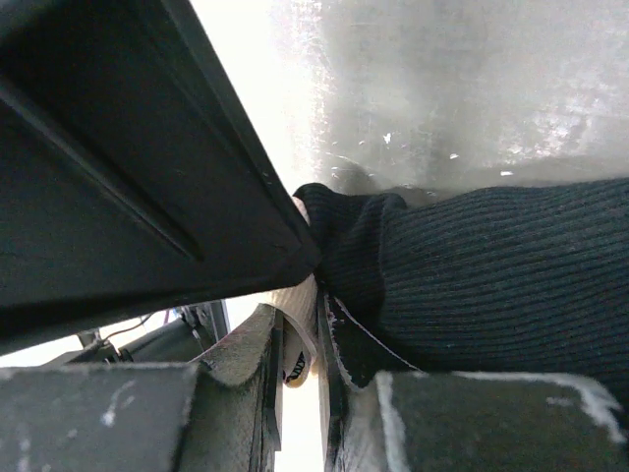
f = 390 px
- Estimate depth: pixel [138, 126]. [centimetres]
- 6.2 cm.
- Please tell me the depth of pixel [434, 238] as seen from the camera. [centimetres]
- 9.6 cm.
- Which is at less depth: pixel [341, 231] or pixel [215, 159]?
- Pixel [215, 159].
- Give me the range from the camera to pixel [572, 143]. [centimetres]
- 7.8 cm.
